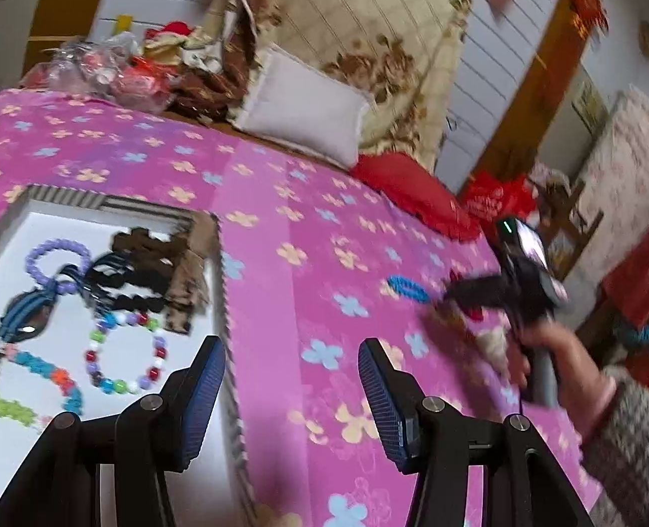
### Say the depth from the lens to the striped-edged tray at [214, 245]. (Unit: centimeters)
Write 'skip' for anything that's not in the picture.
27.4

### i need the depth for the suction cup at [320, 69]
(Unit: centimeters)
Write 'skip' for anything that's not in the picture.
skip

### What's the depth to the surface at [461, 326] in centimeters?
45.2

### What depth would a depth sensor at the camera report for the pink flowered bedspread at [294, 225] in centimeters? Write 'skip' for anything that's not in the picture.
45.0

